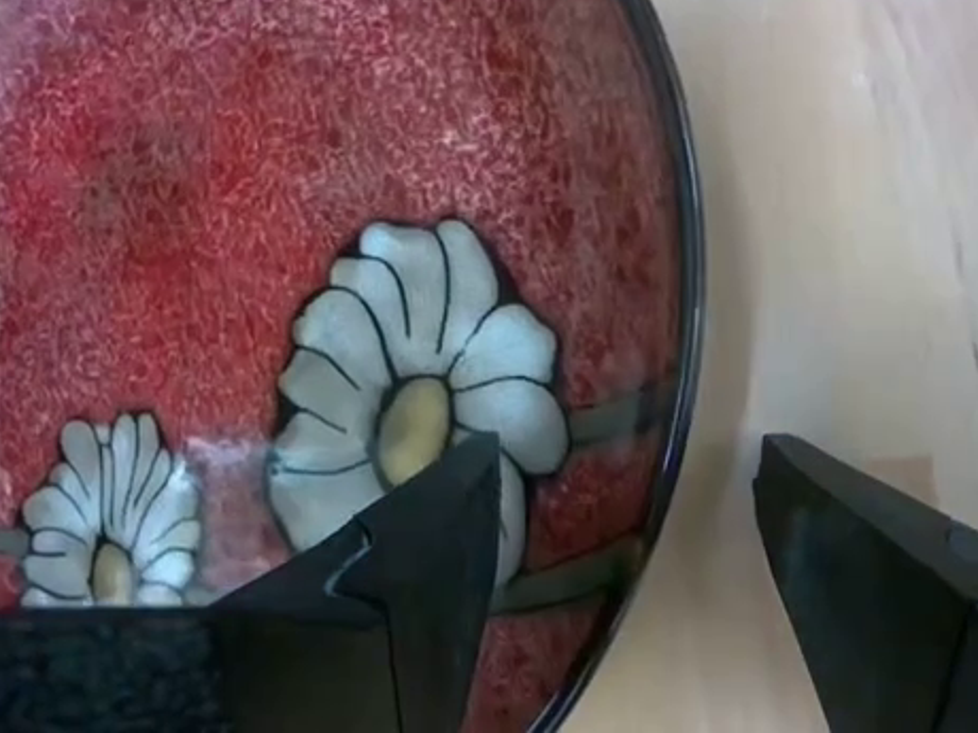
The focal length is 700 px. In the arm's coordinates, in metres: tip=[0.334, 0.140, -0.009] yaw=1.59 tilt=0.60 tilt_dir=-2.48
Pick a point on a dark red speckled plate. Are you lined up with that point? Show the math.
Dark red speckled plate: pixel (307, 226)
Going straight down, the gripper lands at: (657, 461)
Offset right in the image ~ -0.064 m
Offset up in the image ~ 0.042 m
Image right, in the arm's axes = (cos(yaw), sin(yaw)) = (cos(1.59), sin(1.59)) = (-0.019, 1.000)
Image up, in the arm's axes = (-sin(yaw), cos(yaw)) = (-1.000, -0.019)
Move = offset right * image right + offset up * image up = -0.064 * (-0.019, 1.000) + 0.042 * (-1.000, -0.019) = (-0.041, -0.065) m
New position = tip + move = (0.334, 0.140) + (-0.041, -0.065) = (0.293, 0.075) m
Length of the move = sqrt((-0.041)**2 + (-0.065)**2) = 0.077 m
Lined up (within 0.02 m)? 0.077 >= 0.02, so no
